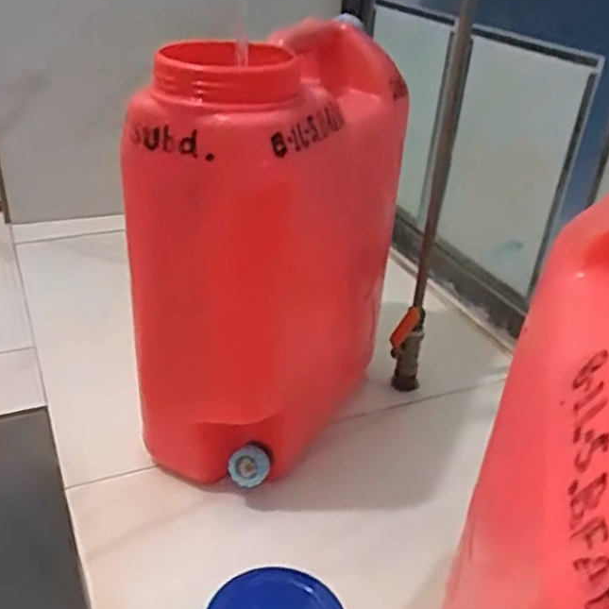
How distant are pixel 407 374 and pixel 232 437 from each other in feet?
0.908

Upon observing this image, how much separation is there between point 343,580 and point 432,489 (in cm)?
15.7

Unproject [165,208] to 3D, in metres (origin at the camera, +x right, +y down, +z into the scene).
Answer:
(-0.116, -0.080, 0.557)

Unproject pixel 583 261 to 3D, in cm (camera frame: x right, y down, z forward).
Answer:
(15.2, -2.3, 37.7)

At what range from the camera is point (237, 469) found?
0.650 metres

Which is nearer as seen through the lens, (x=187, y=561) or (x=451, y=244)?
(x=187, y=561)

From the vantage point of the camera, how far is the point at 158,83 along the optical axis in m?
0.496

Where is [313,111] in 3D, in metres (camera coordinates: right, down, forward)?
(0.007, -0.149, 0.527)

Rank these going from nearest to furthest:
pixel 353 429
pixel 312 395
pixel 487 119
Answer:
1. pixel 312 395
2. pixel 353 429
3. pixel 487 119

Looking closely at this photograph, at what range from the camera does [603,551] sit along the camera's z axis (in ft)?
0.632

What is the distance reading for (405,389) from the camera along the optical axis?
2.794 feet

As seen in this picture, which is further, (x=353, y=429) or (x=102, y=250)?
(x=102, y=250)

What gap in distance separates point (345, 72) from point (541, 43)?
36.1cm

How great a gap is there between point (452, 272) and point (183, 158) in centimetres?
62.6

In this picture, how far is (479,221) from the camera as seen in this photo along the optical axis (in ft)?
3.511

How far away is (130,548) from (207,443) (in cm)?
12.1

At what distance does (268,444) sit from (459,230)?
55.3cm

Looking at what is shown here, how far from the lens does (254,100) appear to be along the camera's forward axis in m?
0.500

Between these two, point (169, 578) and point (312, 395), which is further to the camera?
point (312, 395)

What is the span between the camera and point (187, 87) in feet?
1.591

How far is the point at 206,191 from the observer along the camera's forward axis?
1.711 feet

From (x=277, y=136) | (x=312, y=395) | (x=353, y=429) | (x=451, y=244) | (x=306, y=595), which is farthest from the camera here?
(x=451, y=244)

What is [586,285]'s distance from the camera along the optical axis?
37.7 centimetres
